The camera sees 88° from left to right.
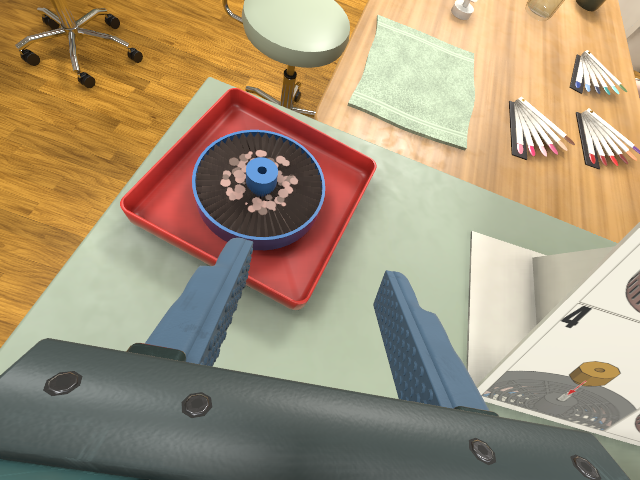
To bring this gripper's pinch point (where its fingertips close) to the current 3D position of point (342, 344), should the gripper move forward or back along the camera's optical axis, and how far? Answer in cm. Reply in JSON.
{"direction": "forward", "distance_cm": 17.1}

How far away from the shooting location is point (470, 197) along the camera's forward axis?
438 mm

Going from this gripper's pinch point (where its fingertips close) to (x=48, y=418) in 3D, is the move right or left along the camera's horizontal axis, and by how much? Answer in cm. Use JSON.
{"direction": "left", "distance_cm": 3.6}

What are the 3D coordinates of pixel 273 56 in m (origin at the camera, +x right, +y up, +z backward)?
(-0.140, 0.552, -0.990)

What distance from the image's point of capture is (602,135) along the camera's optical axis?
1.986ft

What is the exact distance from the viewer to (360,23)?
2.030ft

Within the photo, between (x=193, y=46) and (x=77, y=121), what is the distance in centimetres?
64.0

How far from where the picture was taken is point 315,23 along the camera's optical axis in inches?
39.78

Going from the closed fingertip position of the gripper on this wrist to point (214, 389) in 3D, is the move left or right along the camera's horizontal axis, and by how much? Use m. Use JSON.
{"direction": "left", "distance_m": 0.016}

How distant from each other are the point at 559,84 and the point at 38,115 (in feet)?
5.457

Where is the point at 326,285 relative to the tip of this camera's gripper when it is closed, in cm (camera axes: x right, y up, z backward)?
(0.9, -3.2, -19.3)

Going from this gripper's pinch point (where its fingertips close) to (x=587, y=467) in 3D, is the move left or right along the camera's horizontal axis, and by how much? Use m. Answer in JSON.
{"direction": "right", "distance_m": 0.051}

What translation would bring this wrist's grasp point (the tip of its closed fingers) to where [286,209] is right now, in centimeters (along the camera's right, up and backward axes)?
(-3.3, 4.8, -19.3)

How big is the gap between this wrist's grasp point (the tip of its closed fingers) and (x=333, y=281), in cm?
20.0

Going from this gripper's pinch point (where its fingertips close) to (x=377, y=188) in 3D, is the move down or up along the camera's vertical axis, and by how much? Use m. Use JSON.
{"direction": "up", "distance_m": 0.080}

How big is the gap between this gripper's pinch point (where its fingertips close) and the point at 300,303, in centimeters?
15.6

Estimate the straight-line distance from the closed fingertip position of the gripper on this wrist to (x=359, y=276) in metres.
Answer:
0.212

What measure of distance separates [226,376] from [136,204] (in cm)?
32.4

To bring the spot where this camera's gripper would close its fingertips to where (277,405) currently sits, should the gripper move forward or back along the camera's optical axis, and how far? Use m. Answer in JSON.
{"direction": "back", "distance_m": 0.095}

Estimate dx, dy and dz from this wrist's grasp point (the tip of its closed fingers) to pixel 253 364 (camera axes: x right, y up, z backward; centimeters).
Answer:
(-5.9, -9.7, -14.8)
